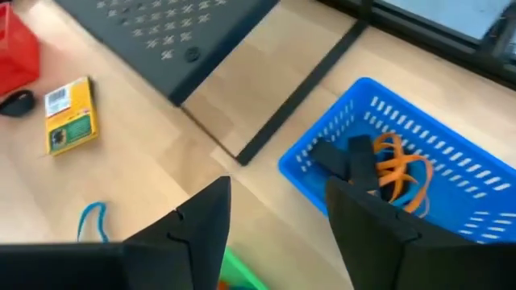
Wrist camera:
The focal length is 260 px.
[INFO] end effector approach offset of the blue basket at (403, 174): 4.1 in
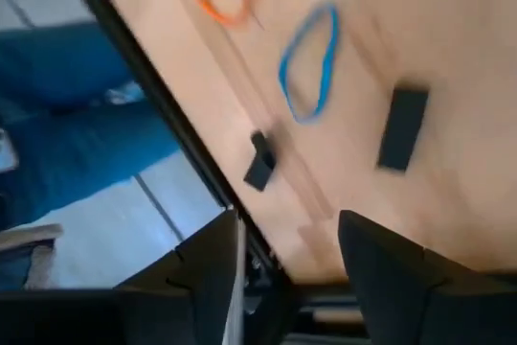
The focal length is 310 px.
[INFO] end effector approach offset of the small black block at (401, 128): 3.7 in
